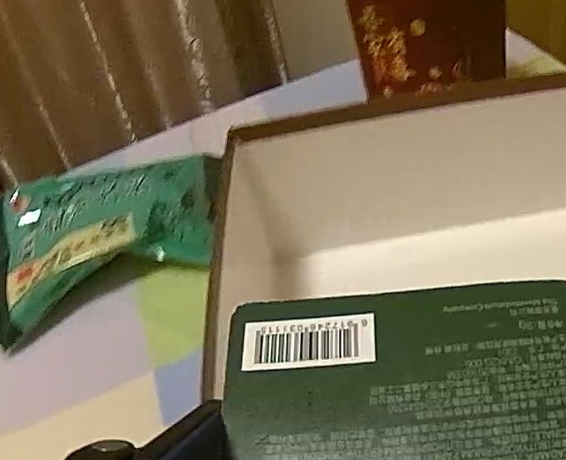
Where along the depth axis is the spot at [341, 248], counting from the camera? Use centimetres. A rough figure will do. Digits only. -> 47
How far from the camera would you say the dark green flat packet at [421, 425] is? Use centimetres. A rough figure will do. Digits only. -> 12
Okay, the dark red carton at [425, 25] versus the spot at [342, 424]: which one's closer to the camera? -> spot at [342, 424]
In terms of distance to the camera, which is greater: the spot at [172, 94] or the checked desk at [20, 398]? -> spot at [172, 94]
